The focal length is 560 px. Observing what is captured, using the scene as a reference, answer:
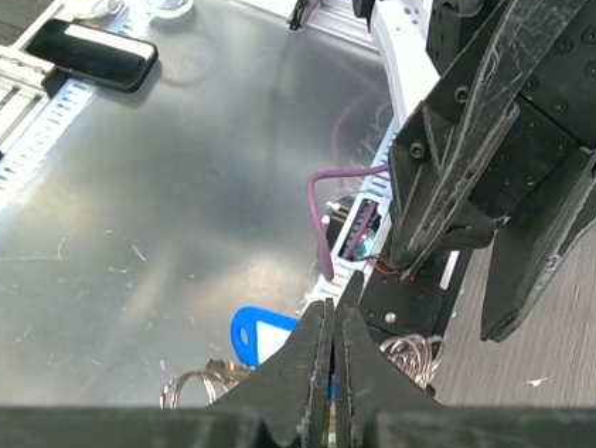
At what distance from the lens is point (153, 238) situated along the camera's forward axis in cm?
59.3

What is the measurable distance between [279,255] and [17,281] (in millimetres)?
260

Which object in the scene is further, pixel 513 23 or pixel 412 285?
pixel 412 285

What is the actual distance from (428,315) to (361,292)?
71 mm

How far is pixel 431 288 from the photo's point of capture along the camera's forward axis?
22.24 inches

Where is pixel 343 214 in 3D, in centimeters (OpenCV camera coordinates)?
(5.1, -1.0, 61.0)

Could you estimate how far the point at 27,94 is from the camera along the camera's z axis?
2.215 ft

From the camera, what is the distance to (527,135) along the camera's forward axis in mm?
218

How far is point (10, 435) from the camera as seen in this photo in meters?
0.034

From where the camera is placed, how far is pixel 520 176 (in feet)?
0.742

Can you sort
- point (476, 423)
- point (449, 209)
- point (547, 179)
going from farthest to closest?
point (547, 179)
point (449, 209)
point (476, 423)

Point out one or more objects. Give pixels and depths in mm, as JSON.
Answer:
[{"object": "metal plate", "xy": [101, 209], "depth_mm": 609}]

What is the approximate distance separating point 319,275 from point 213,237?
0.119 meters

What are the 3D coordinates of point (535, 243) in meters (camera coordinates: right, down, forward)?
(0.083, 0.007, 0.187)

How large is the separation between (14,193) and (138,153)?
0.438 feet

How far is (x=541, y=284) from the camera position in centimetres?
18.1

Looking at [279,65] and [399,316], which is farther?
[279,65]

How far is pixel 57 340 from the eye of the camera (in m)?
0.540
